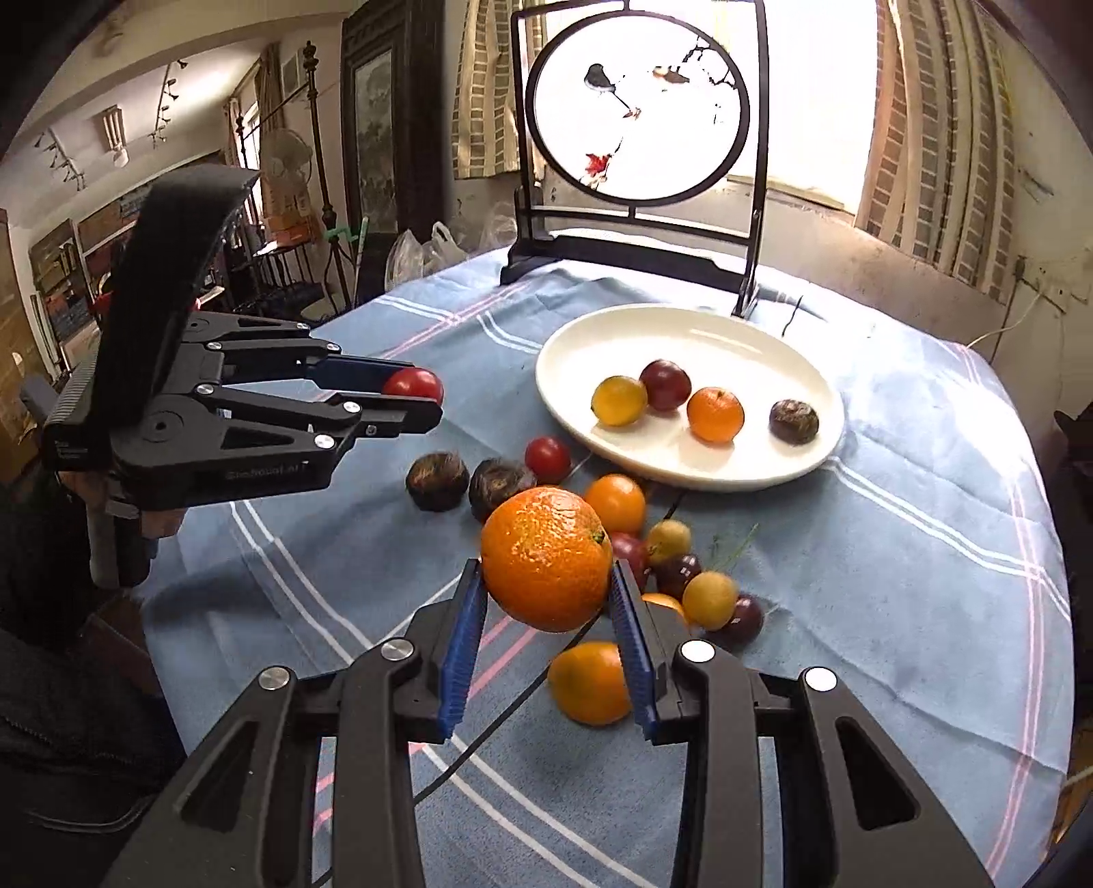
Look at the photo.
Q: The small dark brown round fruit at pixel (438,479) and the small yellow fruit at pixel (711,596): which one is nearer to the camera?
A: The small yellow fruit.
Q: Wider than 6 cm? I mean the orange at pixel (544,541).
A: Nope.
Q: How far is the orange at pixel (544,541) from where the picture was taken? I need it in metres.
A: 0.113 m.
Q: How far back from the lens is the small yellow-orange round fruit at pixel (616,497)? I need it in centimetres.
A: 22.7 cm.
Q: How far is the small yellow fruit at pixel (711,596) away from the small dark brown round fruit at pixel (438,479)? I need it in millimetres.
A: 175 mm.
